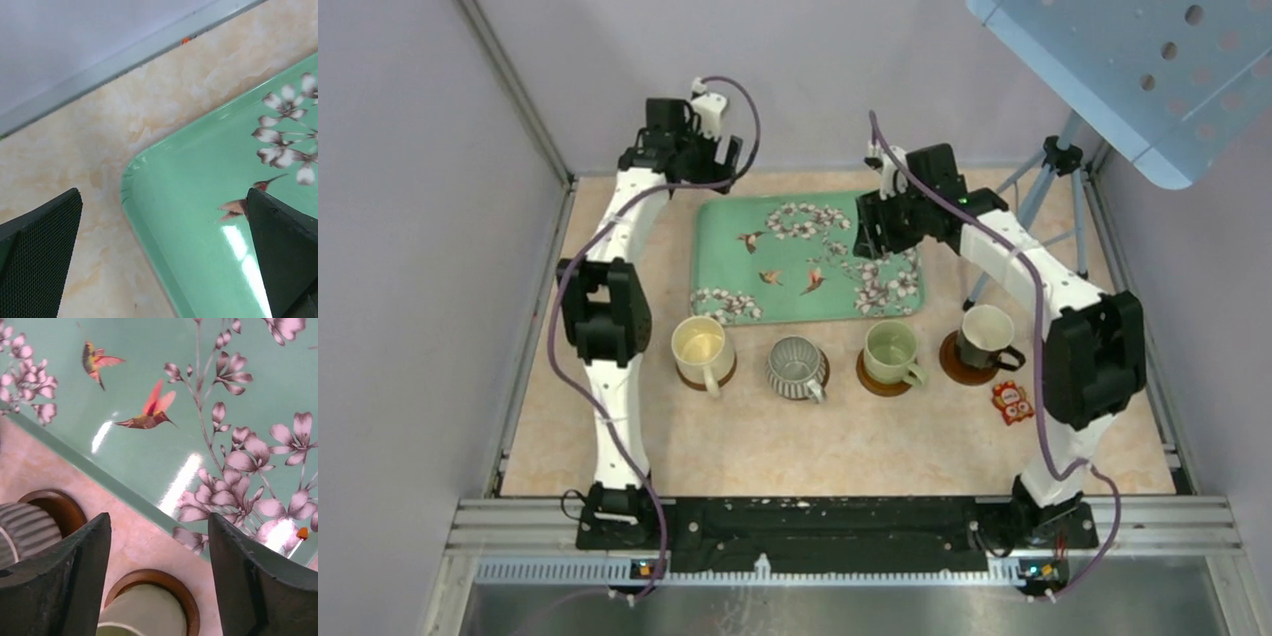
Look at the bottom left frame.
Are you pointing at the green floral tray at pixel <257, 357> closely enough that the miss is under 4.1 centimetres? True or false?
False

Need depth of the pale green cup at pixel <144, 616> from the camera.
24.5 centimetres from the camera.

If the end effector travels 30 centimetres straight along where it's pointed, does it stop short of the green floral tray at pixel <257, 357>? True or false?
False

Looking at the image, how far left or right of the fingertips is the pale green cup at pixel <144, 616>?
Looks like 1.6 centimetres left.

